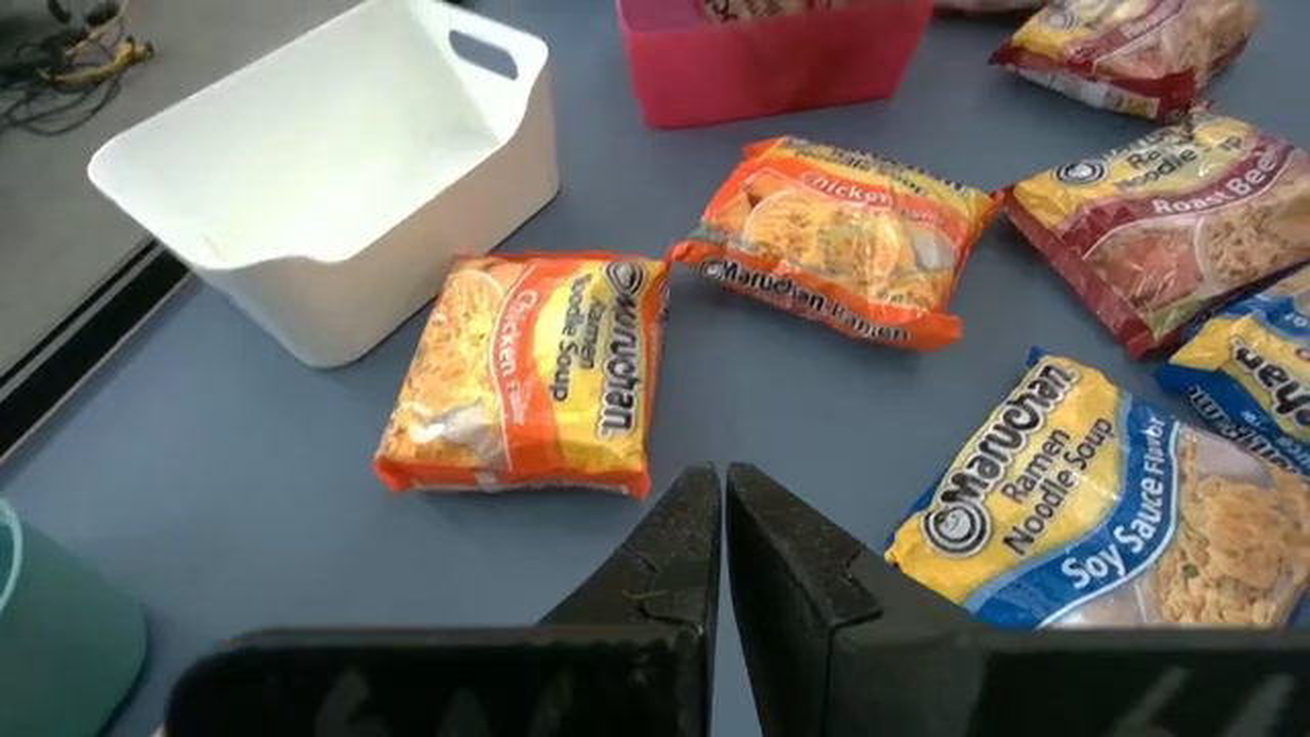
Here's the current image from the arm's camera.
Can you work out the 3D position of the orange packet relative to the camera? Please use x forward, y left, z up and give the numbers in cm.
Answer:
(27.1, 5.4, -0.1)
